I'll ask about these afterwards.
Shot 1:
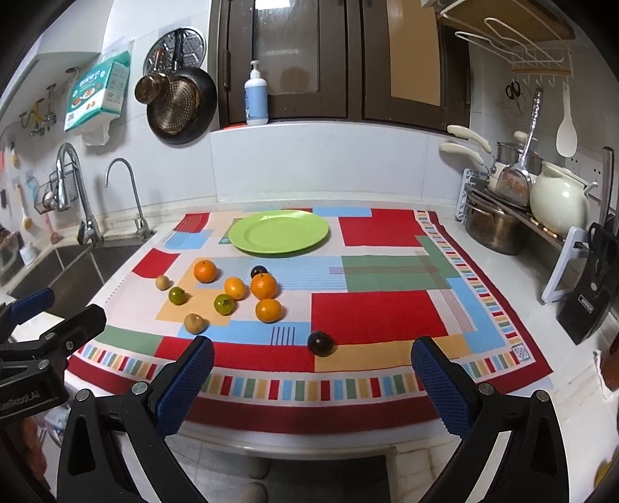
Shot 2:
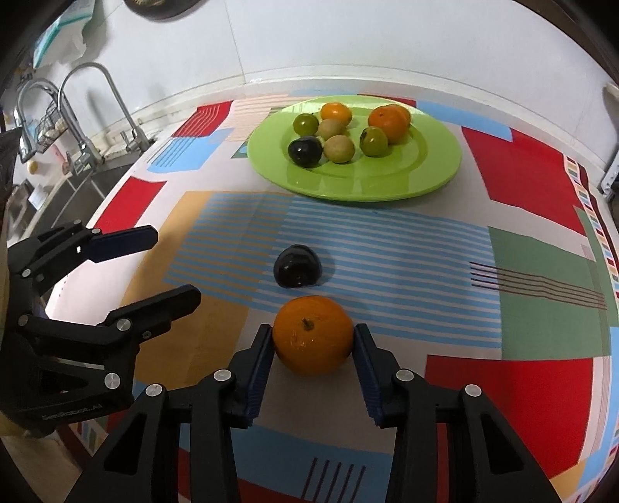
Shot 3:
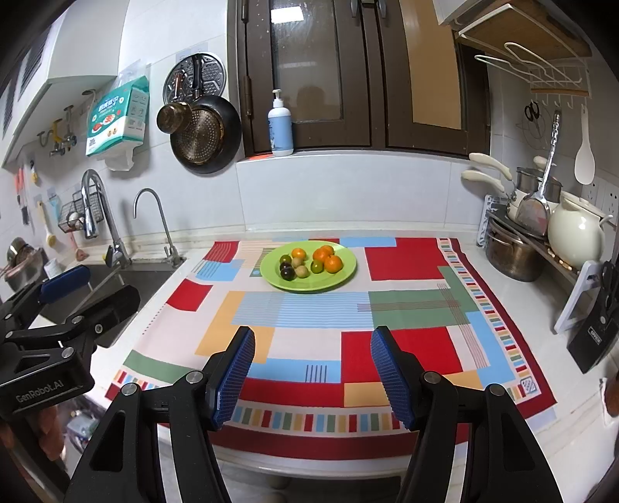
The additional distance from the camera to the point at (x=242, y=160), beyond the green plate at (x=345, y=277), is 4.1 inches.
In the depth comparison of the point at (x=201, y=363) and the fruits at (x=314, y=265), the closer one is the point at (x=201, y=363).
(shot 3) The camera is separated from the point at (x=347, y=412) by 10.0 inches.
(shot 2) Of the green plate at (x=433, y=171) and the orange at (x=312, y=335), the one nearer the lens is the orange.
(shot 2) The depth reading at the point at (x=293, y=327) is 4.0 inches.
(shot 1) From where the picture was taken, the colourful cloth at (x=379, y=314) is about 12.5 inches away.
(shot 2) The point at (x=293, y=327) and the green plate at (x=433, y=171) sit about 6.7 inches from each other.
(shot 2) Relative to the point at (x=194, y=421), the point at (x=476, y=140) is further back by 6.8 inches.
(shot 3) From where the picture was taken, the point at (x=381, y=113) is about 21.0 inches away.
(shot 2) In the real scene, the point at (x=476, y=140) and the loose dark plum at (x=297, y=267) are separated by 11.5 inches, point to point.
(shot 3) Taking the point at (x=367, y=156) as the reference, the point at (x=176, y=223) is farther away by 5.6 inches.
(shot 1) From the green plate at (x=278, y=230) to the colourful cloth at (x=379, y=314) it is 12.2 inches.
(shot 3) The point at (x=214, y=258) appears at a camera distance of 24.4 inches.
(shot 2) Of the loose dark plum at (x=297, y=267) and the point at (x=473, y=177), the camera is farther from the point at (x=473, y=177).
